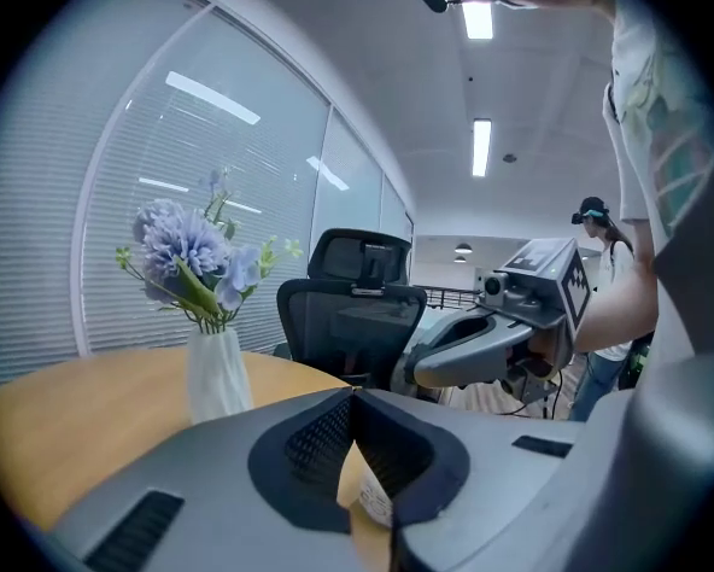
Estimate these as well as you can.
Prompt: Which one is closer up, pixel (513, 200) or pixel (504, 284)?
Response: Pixel (504, 284).

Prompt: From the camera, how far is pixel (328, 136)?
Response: 1.15 meters.

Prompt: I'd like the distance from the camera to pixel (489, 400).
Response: 1.38 meters.

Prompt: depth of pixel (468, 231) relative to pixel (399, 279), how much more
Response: 2.61 meters.

